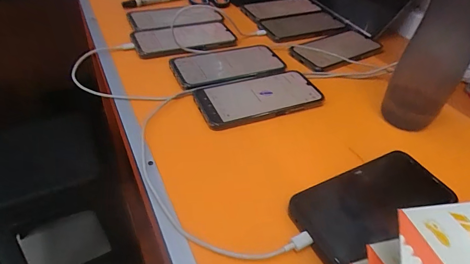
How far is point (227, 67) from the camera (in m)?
0.492
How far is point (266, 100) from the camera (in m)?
0.434
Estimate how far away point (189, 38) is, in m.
0.541
